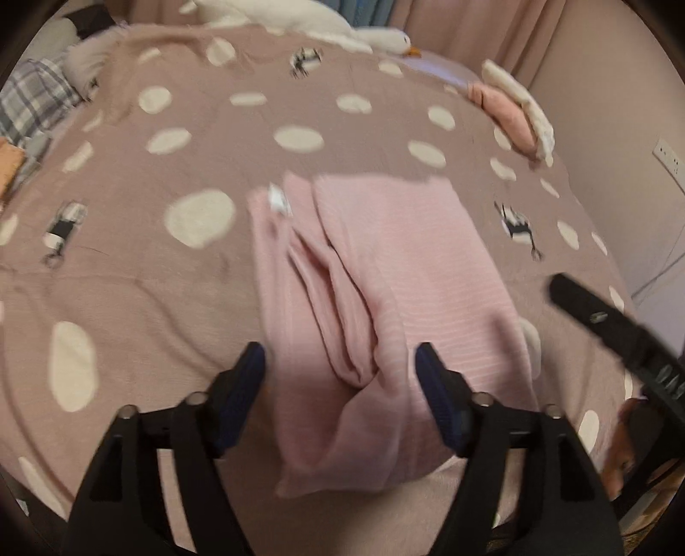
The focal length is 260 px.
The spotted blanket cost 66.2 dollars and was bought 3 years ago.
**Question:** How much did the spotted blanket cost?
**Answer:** 66.2 dollars

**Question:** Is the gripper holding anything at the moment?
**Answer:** It doesn't appear to be holding anything.

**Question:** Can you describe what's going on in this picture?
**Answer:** A black gripper with two fingers is positioned over a bed covered with a brownish-pink blanket that has cream spots and small animal figures. A piece of pink fabric lies loosely folded in the middle, with pillows and other soft items around the far edges. Curtains hang behind the bed, and there is a wall outlet on the right.

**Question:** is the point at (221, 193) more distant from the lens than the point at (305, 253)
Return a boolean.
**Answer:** True

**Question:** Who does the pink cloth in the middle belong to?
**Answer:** The photo can't tell me that.

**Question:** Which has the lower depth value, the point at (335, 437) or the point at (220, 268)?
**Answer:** The point at (335, 437).

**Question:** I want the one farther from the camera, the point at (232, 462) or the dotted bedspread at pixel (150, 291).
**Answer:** The dotted bedspread at pixel (150, 291) is the more distant one.

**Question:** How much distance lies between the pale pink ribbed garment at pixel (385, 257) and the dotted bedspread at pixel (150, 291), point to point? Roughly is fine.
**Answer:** They're about 7 in apart.

